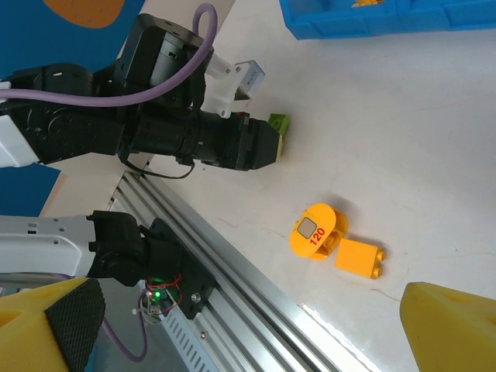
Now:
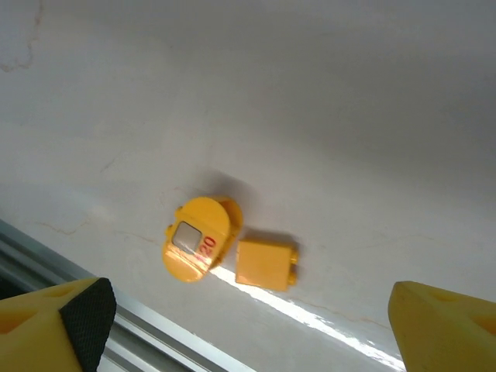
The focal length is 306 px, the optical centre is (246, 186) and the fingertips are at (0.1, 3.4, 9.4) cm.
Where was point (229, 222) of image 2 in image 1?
[336, 221]
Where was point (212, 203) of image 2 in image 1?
[327, 207]
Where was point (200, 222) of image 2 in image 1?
[317, 218]
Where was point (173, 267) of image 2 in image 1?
[294, 246]
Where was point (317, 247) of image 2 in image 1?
[401, 253]
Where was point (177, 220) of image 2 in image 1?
[302, 217]
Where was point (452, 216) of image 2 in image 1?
out of view
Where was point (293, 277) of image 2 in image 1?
[377, 270]
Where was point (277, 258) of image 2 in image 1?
[366, 253]
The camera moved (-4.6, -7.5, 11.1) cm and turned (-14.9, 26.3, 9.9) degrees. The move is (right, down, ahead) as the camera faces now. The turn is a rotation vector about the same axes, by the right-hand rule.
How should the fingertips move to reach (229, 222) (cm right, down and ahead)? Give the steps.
Match in image 1: (336, 221)
Lens distortion: small
Corrected for the turn = (336, 221) rotated by (14.9, -26.3, -9.9) degrees = (190, 137)
Parallax in y = 137 - 222 = -85 px
Pixels from centre = 137 - 186 = -49 px
Depth = (focal length * move down - pixels from centre * move ahead) / parallax = (306 * (-7.5) - (-49) * 11.1) / (-85) = (-2295 - (-543.9)) / (-85) = -1751.1 / (-85) = 20.6 cm
Right of the camera = (x - centre x) * depth / focal length = (229 - 246) * 20.6 / 306 = -1.1 cm
Down from the camera = (y - centre y) * depth / focal length = (222 - 186) * 20.6 / 306 = 2.4 cm
Offset = (right, down, depth) - fingertips = (-1.1, 2.4, 20.6) - (0.1, 3.4, 9.4) = (-1.2, -1.0, 11.2) cm
Would closing now pinch that exact spot? no
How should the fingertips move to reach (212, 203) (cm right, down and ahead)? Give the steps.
Match in image 1: (327, 207)
Lens distortion: small
Corrected for the turn = (327, 207) rotated by (14.9, -26.3, -9.9) degrees = (179, 124)
Parallax in y = 124 - 203 = -79 px
Pixels from centre = 124 - 186 = -62 px
Depth = (focal length * move down - pixels from centre * move ahead) / parallax = (306 * (-7.5) - (-62) * 11.1) / (-79) = (-2295 - (-688.2)) / (-79) = -1606.8 / (-79) = 20.3 cm
Right of the camera = (x - centre x) * depth / focal length = (212 - 246) * 20.3 / 306 = -2.3 cm
Down from the camera = (y - centre y) * depth / focal length = (203 - 186) * 20.3 / 306 = 1.1 cm
Offset = (right, down, depth) - fingertips = (-2.3, 1.1, 20.3) - (0.1, 3.4, 9.4) = (-2.4, -2.3, 10.9) cm
Would closing now pinch that exact spot? no
